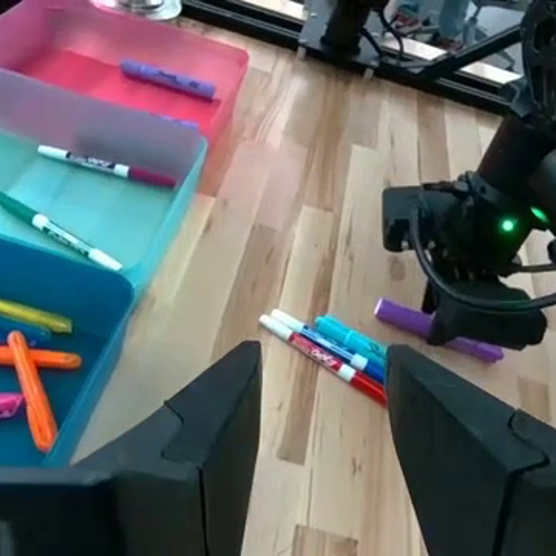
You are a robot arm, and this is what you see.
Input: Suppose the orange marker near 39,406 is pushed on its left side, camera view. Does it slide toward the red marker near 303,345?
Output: Yes
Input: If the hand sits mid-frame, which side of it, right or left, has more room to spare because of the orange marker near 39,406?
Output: Right
